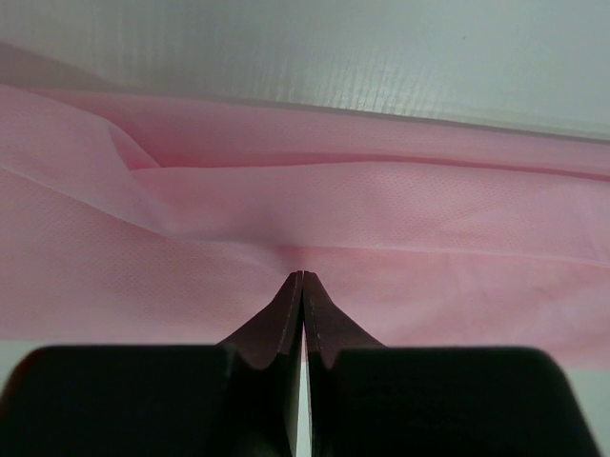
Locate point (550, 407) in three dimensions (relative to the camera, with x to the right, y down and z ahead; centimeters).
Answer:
(2.0, 1.4, 3.0)

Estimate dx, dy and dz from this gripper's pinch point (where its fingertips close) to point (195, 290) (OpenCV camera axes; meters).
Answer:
(-0.046, 0.007, 0.010)

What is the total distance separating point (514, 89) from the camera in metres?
0.15

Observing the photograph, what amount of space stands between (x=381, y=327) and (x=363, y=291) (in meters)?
0.03

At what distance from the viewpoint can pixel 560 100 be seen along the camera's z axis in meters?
0.15

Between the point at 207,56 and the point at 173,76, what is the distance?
1.4 centimetres

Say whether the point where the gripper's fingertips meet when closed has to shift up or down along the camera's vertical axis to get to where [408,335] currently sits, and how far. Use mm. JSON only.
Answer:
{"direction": "down", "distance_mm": 33}

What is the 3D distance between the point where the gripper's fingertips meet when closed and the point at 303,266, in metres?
0.009

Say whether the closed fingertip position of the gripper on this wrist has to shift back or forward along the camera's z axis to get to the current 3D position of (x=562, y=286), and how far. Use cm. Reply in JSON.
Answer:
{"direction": "forward", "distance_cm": 3.4}

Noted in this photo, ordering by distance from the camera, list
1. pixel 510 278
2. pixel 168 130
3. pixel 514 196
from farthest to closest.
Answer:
pixel 510 278 → pixel 514 196 → pixel 168 130

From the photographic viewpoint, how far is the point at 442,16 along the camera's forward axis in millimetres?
133

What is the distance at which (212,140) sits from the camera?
13.6cm

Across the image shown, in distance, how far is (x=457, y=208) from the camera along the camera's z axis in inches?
5.95

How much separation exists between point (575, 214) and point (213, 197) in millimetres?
153

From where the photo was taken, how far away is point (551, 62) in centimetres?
14.5

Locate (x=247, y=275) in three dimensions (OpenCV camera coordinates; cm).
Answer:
(-2.5, 1.8, 15.9)

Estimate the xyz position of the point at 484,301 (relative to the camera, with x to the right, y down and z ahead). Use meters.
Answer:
(0.085, 0.032, 0.178)

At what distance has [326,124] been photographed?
139 millimetres

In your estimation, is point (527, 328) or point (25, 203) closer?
point (25, 203)

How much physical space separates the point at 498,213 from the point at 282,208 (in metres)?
0.09

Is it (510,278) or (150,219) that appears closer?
(150,219)

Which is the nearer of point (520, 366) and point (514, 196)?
point (520, 366)

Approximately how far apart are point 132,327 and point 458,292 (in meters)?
0.15

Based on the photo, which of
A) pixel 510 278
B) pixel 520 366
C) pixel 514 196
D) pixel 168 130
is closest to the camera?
pixel 520 366

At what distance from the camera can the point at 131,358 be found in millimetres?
33

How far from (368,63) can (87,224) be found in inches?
4.81

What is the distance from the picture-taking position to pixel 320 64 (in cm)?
13.7
